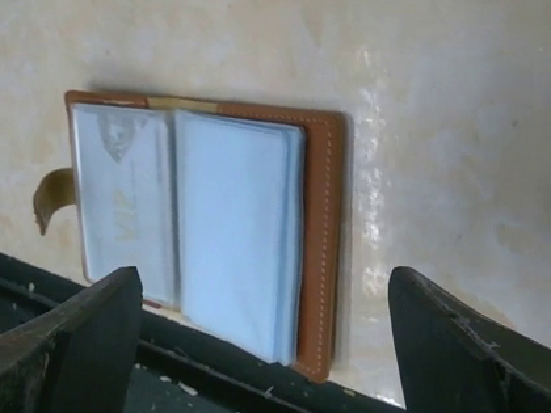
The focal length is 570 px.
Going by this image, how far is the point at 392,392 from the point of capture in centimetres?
21.0

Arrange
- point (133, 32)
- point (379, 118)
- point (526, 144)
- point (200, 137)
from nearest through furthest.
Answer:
point (526, 144) → point (379, 118) → point (200, 137) → point (133, 32)

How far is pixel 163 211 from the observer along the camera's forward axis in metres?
0.256

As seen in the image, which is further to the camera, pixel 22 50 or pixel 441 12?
pixel 22 50

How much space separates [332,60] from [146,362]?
0.209 meters

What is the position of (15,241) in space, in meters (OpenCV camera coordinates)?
(-0.179, 0.024, 0.390)

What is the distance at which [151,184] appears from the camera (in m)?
0.256

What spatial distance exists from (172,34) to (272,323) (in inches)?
5.03

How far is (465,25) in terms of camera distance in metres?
0.162

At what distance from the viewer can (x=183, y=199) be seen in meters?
0.248

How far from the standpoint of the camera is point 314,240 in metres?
0.208

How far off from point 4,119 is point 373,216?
0.267 metres

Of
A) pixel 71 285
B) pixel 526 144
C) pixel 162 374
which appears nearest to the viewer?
pixel 526 144

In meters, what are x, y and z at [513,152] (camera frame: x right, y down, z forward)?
(0.068, -0.015, 0.162)

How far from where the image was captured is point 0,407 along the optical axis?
0.071m

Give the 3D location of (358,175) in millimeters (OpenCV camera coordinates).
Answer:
(29, -11, 197)

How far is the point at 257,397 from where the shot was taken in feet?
0.890

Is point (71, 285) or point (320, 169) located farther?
point (71, 285)

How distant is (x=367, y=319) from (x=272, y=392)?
0.079 m

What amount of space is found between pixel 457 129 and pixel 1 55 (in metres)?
0.288

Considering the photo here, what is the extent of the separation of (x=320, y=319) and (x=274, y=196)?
0.049 metres

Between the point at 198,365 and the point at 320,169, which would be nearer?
the point at 320,169

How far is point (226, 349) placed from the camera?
0.912 ft
